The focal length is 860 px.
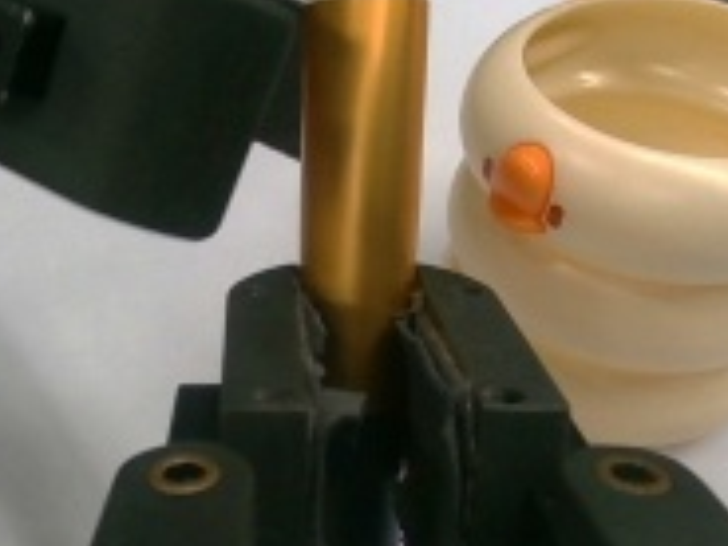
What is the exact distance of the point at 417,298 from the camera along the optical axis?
3.67 inches

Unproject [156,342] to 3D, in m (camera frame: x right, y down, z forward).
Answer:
(-0.070, 0.023, 0.281)

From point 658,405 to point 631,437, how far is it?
0.041 ft

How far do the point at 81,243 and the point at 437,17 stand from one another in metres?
0.230

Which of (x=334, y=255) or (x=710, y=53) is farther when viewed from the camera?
(x=710, y=53)

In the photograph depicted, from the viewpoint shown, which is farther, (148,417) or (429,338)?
(148,417)

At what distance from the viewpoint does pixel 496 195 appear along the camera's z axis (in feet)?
0.699

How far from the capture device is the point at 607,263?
0.205m

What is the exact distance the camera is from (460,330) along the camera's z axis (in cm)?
8.7

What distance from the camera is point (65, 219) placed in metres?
0.323

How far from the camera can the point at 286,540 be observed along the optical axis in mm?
73

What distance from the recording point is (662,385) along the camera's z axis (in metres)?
0.233

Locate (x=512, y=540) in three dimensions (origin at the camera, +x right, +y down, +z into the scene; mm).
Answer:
(13, 23, 76)

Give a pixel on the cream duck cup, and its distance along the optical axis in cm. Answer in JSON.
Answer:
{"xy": [654, 203], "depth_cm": 19.5}

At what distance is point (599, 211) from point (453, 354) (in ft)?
0.410

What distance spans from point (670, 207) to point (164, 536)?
0.159 m

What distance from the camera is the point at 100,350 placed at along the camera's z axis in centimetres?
27.7

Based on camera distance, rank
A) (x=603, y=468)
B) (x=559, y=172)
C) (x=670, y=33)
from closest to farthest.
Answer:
(x=603, y=468), (x=559, y=172), (x=670, y=33)
